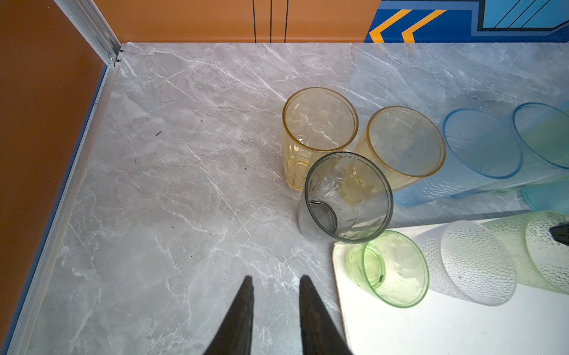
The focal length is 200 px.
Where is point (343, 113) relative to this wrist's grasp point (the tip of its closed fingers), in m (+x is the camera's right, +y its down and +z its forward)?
(0.079, -0.118, 0.141)

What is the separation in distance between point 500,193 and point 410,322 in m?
0.271

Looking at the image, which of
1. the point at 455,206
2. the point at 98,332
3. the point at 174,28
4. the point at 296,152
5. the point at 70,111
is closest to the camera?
the point at 296,152

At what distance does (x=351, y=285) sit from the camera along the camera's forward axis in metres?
0.281

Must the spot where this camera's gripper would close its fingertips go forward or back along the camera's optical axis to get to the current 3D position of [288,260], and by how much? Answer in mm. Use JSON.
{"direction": "forward", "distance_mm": 199}

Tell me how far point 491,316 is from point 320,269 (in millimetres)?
238

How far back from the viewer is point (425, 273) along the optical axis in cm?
21.9

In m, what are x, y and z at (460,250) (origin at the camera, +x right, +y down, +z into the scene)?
(0.192, 0.075, 0.208)

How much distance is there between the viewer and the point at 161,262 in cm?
28.6

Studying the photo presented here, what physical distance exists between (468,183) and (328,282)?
0.664 ft

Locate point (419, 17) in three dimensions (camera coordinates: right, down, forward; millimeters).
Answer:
(335, -343, 468)

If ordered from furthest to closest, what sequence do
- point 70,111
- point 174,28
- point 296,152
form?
point 174,28
point 70,111
point 296,152

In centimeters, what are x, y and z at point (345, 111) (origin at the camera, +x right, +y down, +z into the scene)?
(7.9, -6.8, 23.2)

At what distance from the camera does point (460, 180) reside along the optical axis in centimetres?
21.6

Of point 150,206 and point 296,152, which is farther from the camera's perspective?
point 150,206

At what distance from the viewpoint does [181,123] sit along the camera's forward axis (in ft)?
1.227

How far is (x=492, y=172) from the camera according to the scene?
0.747 ft

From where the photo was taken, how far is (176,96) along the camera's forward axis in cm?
39.7

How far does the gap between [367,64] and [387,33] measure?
12.3 centimetres

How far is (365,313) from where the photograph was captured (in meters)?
0.269

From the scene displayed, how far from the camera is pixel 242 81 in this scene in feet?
1.377

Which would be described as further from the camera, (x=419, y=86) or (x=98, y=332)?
(x=419, y=86)

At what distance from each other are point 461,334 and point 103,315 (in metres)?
0.472

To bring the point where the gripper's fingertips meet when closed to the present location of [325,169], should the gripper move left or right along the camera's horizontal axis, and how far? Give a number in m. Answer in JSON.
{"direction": "right", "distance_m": 0.053}

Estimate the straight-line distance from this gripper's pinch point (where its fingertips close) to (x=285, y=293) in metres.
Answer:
0.210

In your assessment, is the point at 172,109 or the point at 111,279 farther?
the point at 172,109

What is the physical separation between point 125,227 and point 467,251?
1.437 feet
